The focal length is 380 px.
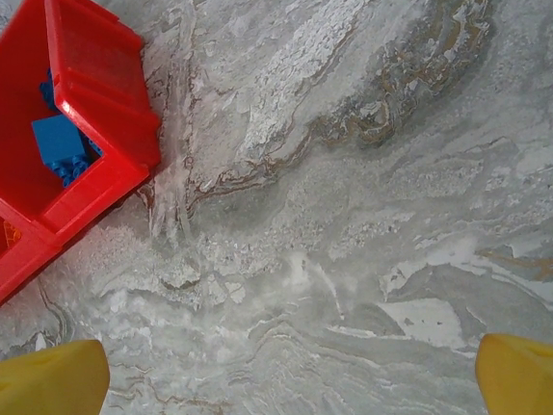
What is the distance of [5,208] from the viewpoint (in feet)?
0.940

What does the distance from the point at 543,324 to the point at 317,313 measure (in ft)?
0.319

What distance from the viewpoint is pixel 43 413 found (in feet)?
0.237

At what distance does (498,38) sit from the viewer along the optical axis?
16.0cm

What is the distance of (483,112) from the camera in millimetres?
159

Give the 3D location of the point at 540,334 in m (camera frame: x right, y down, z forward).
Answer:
(0.098, 0.047, 0.134)

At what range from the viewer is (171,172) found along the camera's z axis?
28.2cm

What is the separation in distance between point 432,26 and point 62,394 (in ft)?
0.661

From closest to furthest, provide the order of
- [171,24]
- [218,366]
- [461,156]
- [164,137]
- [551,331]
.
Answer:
1. [551,331]
2. [461,156]
3. [218,366]
4. [164,137]
5. [171,24]

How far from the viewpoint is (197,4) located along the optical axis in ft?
0.978

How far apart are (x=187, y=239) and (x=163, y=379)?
3.75 inches

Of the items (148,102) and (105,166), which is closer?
(105,166)

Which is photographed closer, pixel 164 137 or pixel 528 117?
pixel 528 117

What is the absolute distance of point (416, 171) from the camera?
0.172m

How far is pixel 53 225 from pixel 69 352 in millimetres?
243

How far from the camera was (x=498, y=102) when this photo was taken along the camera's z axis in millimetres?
156

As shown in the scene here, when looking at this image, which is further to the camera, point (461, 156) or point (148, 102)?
point (148, 102)

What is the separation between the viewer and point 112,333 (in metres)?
0.294

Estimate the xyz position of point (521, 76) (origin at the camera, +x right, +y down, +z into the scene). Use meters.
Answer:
(0.102, -0.054, 0.152)

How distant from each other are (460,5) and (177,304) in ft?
0.775

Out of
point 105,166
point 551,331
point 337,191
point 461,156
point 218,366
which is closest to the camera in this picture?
point 551,331

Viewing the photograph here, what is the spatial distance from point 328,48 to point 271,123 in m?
0.054

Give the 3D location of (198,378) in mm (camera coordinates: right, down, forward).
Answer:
(-48, 106, 232)
